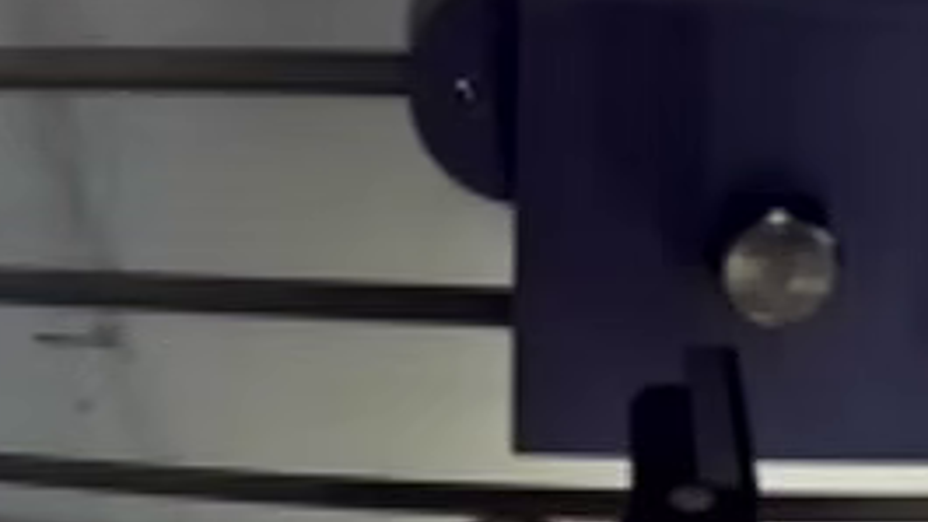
Estimate the true distance between the bolt seen at column 782, row 261 and the block seen at column 775, row 50. I need it in m. Roughly is fine. Digits only.
Answer:
0.03
For a 0.04 metres opening, is the bolt seen at column 782, row 261 narrow enough? Reply YES or NO.
Answer:
YES
